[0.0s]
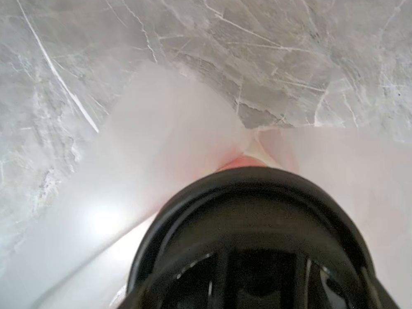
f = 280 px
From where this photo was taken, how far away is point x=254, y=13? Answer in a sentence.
It's roughly 316 mm from the lens.

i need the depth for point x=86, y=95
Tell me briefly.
347 mm from the camera.

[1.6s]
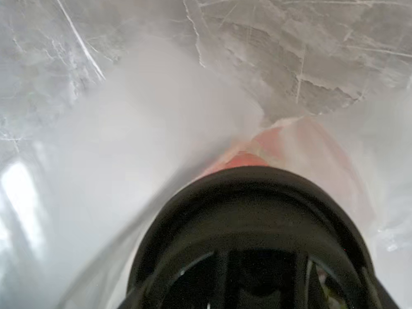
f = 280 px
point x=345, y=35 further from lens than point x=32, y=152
nope

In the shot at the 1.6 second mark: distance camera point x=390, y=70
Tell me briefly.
222 mm from the camera.

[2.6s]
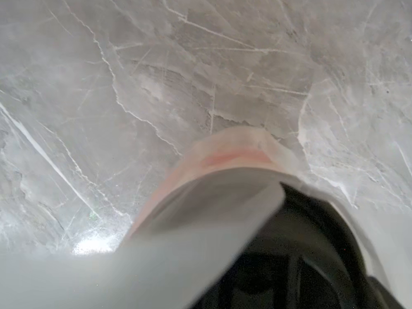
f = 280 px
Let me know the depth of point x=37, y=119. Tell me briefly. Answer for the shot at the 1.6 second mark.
Roughly 334 mm from the viewpoint.

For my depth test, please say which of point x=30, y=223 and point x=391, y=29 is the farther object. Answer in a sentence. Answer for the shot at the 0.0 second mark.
It would be point x=30, y=223.

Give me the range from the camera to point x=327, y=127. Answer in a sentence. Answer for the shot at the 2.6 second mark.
It's roughly 286 mm from the lens.

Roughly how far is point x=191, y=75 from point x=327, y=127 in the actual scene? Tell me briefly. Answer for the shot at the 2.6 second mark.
Approximately 154 mm.

